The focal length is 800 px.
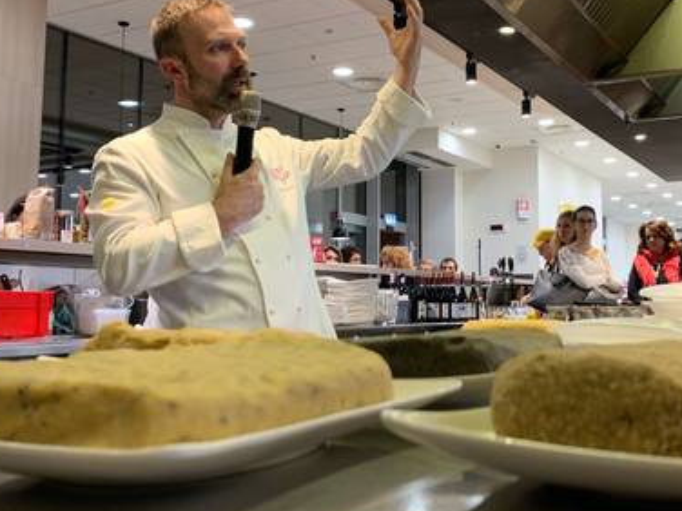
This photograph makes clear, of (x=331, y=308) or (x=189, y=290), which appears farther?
(x=331, y=308)

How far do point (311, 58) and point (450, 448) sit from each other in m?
8.13

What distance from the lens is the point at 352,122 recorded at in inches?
444

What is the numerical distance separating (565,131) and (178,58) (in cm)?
1093

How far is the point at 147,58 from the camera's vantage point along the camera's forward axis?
8.56m

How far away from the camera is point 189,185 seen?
5.98ft

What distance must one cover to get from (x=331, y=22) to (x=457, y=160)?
20.8 feet

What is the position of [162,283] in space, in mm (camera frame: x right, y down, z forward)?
(-360, 56, 1668)

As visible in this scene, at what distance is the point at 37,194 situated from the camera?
4290mm

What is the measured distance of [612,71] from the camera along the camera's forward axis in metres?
2.80

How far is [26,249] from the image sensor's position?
4034mm

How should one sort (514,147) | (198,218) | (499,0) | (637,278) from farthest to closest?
(514,147), (637,278), (499,0), (198,218)

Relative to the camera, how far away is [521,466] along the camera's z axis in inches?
19.3

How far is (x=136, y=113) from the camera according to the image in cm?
880

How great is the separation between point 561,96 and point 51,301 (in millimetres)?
2704

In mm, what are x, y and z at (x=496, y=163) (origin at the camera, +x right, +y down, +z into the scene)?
(2723, -1609, 13860)

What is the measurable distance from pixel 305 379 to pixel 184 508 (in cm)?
12

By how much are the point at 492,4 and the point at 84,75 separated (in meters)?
6.88

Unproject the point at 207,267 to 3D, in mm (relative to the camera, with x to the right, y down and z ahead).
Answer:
(-246, 21, 1525)

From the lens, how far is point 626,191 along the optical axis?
1782 cm

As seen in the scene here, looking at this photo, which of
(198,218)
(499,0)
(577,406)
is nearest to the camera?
(577,406)

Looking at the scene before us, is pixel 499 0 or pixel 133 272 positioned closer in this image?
pixel 133 272

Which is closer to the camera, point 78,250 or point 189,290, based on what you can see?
point 189,290
